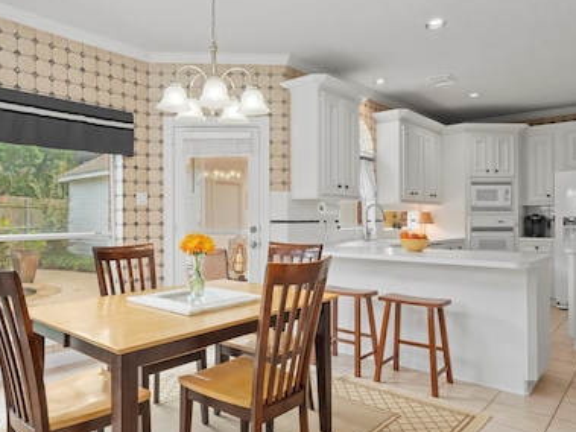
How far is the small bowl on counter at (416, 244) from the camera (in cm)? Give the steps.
Edge pixels: (400, 242), (428, 242)
Real size ≈ 22.1 cm
Size in pixels = 428 - 400 = 28 px
Focal length ≈ 460 px
Depth = focal length * real size / size in pixels = 460 * 22.1 / 28 = 363.1 cm
